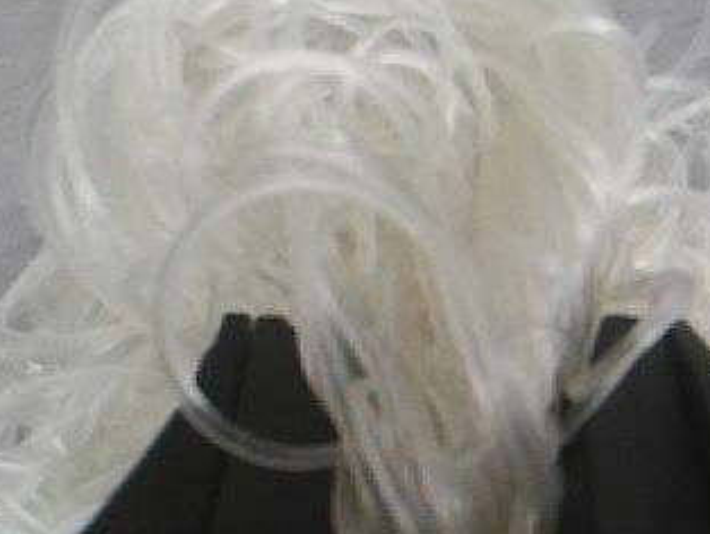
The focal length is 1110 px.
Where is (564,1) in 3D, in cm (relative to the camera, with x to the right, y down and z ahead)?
(2.8, -3.5, 14.3)

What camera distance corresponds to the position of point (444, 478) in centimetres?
9.7

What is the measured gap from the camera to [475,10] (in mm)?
141

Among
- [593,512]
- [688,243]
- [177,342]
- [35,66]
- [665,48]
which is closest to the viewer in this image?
[593,512]

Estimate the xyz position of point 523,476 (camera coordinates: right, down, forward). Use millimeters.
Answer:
(15, 18, 99)

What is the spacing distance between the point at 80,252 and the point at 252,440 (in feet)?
0.260

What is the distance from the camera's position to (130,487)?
0.088m

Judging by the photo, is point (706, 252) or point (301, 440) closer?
point (301, 440)

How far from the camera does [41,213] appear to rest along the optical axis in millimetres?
289

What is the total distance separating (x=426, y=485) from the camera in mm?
95

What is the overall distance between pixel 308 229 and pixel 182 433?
27 mm

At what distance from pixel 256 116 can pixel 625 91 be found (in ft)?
0.150

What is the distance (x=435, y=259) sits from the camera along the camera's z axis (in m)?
0.110

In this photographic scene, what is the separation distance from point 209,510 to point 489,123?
6.0cm

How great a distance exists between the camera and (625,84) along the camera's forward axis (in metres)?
0.132

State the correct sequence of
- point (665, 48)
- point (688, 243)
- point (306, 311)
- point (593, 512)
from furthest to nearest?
point (665, 48), point (688, 243), point (306, 311), point (593, 512)

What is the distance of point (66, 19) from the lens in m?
0.325

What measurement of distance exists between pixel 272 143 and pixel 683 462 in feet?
0.208

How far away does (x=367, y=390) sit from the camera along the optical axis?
102 mm

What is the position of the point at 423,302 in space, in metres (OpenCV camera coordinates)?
(0.007, 0.003, 0.110)

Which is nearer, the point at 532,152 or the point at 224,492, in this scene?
the point at 224,492
